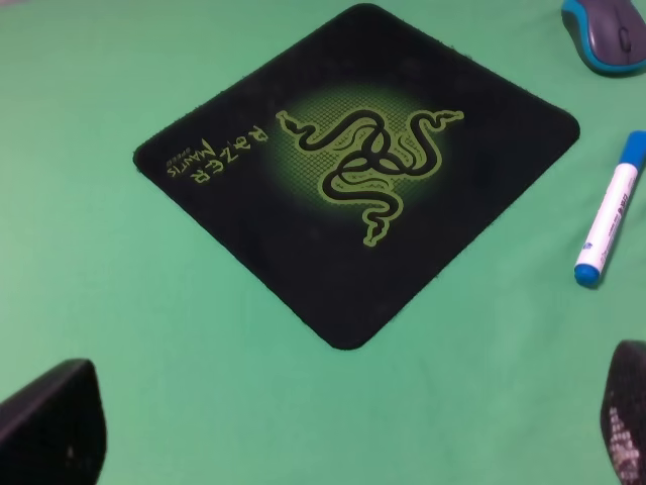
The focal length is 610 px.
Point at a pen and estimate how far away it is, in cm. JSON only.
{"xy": [609, 209], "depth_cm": 43.0}
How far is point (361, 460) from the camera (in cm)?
35.1
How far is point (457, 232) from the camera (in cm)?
43.6
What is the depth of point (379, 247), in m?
0.431
